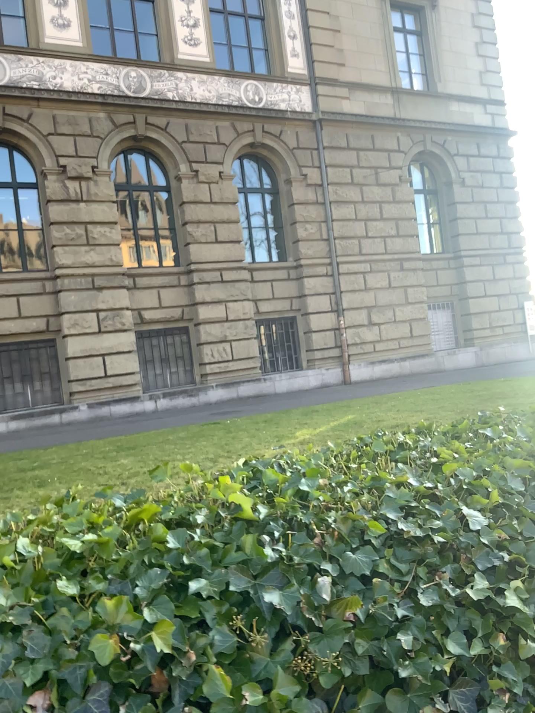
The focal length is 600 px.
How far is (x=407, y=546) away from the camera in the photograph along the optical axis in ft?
3.97

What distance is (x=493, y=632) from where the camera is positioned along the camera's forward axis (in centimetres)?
106

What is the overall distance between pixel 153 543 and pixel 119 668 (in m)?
0.30

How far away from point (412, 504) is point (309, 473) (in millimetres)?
325

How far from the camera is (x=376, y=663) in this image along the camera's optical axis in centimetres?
102

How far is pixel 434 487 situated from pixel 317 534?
36 centimetres

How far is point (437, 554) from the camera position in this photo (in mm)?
1198

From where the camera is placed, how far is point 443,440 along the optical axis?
1.80 m

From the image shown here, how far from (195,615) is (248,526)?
247 mm

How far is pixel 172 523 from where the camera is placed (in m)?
1.36

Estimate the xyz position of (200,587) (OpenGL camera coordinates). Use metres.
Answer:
(-0.12, -0.43, -1.08)

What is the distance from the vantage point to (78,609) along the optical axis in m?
1.02

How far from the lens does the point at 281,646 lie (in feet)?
3.34

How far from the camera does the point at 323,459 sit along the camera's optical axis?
66.4 inches

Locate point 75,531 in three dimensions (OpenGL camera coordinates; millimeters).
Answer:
(-397, -382, -1242)

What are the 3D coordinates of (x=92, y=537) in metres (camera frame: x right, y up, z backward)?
(-0.35, -0.38, -1.21)
